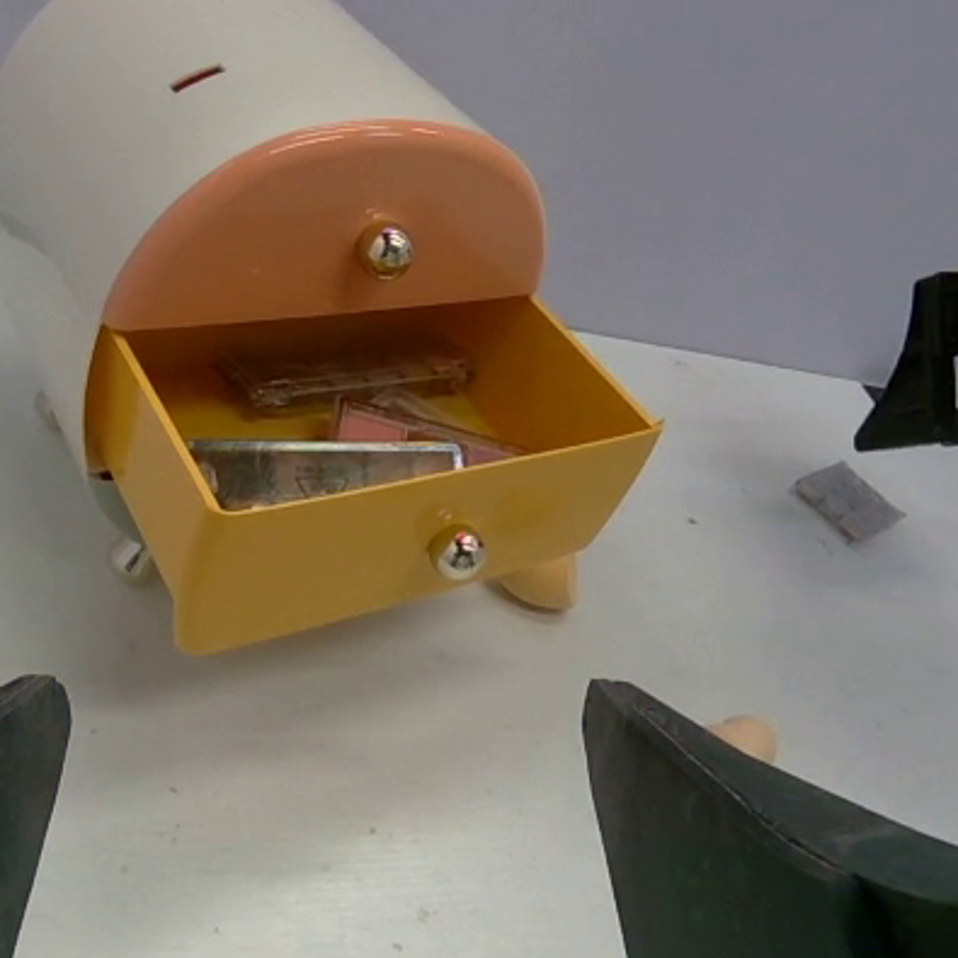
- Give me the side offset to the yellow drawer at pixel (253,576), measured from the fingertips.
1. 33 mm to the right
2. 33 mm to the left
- 2.
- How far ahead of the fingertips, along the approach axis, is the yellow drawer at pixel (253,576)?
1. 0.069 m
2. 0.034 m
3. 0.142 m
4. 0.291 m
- 3.
